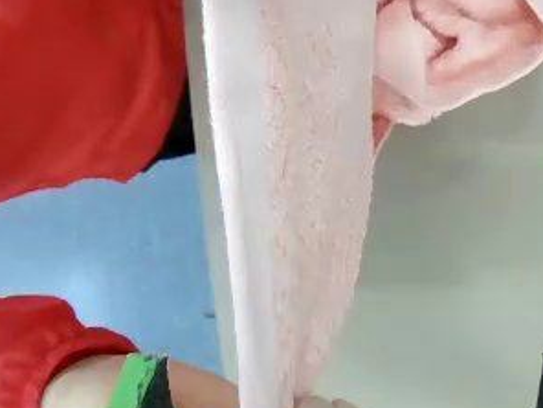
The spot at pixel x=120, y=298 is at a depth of 206cm.
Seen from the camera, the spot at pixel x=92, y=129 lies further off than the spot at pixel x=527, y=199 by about 12cm.
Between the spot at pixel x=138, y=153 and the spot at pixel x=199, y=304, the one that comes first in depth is the spot at pixel x=138, y=153.
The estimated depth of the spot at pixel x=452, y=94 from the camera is 45cm.
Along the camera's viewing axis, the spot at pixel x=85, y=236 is 209cm out.
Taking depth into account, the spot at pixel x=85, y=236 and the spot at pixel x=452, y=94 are 180cm apart.
